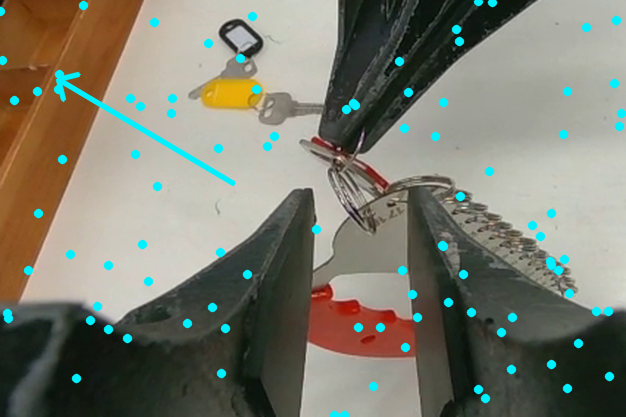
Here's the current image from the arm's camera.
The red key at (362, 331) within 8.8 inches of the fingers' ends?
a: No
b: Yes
b: Yes
